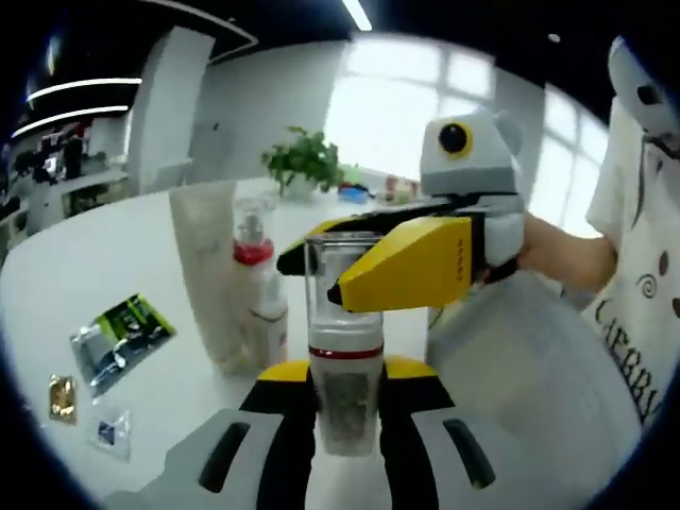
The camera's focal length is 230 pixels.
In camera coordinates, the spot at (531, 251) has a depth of 13.8 cm.
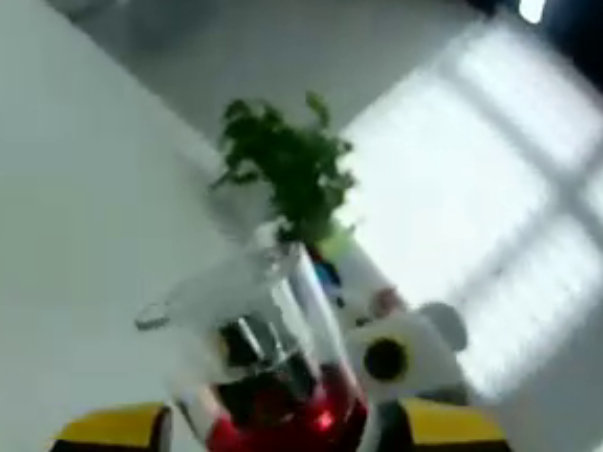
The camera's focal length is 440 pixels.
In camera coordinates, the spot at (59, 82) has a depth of 60.7 cm.
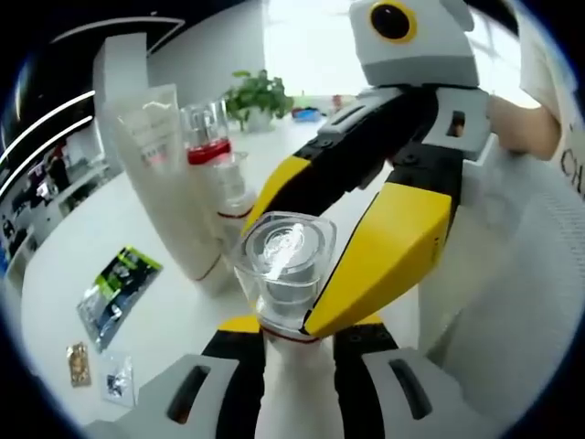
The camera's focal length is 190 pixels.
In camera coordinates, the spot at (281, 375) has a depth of 11.2 cm.
